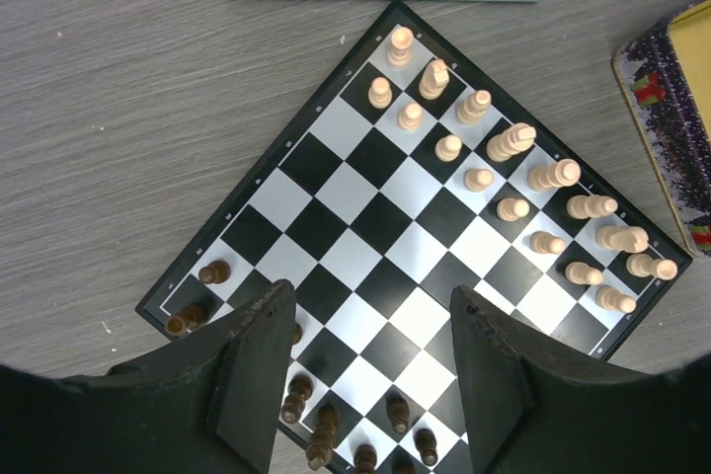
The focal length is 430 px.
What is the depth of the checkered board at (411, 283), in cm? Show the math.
Real size ≈ 28.0 cm
Opposite edges: (284, 432), (544, 128)
Size in pixels = √((544 − 284)² + (432 − 128)²) = 400 px
Depth = focal length × real size / size in pixels = 430 × 28.0 / 400 = 30.1 cm
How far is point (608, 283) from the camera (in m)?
0.300
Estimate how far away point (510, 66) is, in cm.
30.9
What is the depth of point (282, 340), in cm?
12.7
